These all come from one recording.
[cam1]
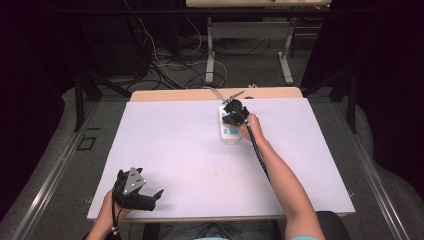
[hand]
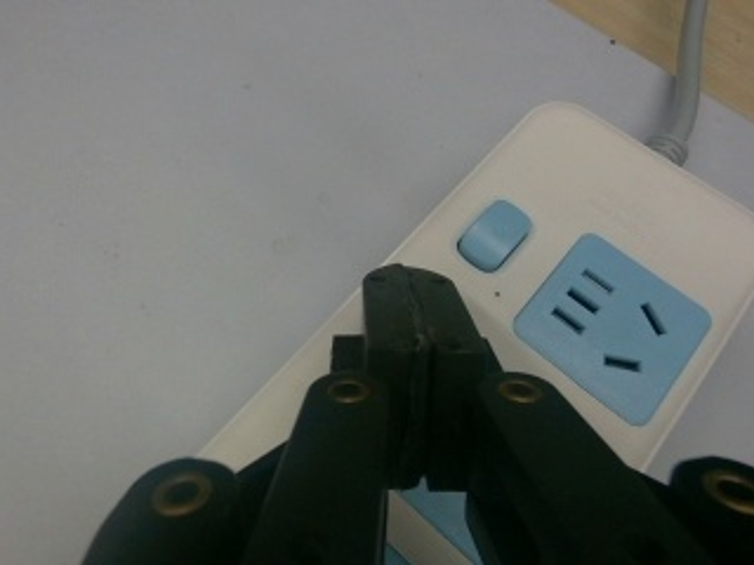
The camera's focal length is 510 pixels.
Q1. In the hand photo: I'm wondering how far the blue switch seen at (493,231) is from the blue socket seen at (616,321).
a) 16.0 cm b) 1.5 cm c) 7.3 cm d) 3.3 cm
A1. d) 3.3 cm

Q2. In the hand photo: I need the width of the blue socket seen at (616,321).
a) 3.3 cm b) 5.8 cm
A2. a) 3.3 cm

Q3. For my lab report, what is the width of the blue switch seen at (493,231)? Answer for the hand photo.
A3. 1.1 cm.

